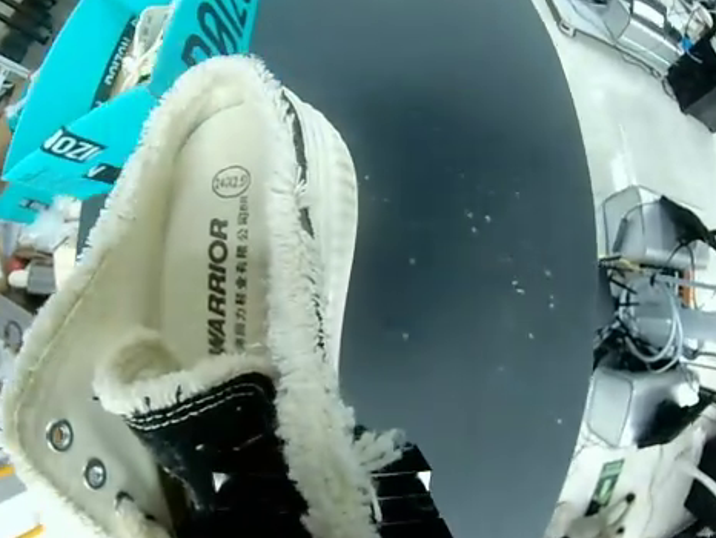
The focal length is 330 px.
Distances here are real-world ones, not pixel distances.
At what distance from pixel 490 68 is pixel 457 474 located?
0.452 meters

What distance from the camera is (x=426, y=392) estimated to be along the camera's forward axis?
288 mm

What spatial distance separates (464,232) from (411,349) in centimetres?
12.1

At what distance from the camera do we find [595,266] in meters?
0.281

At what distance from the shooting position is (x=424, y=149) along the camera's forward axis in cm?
31.0

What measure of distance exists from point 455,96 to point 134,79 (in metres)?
0.385

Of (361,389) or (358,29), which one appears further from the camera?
(358,29)

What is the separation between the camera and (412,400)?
0.948 feet

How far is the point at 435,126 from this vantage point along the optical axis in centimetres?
31.1

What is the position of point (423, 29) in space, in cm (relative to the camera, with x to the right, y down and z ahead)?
(9.2, -30.4, 32.5)

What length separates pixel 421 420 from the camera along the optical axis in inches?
11.26

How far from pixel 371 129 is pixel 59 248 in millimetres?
1407

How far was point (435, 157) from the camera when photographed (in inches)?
12.13

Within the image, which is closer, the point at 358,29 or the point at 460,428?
the point at 460,428

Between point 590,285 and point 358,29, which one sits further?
point 358,29

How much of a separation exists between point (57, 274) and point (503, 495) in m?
1.616

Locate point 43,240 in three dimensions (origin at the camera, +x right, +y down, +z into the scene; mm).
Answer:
(-1468, -190, 996)

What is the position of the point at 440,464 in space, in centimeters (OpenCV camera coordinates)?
(8.9, 19.4, 27.9)

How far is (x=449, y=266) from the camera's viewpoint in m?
0.297

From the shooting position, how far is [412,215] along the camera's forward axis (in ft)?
1.001

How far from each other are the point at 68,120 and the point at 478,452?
68.5 cm
